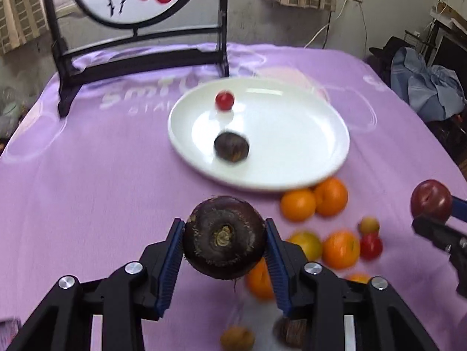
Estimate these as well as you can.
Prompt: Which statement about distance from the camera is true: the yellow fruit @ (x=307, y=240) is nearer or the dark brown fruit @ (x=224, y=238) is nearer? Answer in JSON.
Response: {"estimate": "the dark brown fruit is nearer"}

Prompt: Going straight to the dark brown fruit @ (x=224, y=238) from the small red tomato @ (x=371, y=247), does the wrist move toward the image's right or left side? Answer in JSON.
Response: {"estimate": "left"}

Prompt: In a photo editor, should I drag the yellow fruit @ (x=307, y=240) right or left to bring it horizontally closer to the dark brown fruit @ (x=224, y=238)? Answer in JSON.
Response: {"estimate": "left"}

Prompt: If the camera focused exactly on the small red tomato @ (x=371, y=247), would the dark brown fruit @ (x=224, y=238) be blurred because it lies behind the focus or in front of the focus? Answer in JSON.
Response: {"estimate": "in front of the focus"}

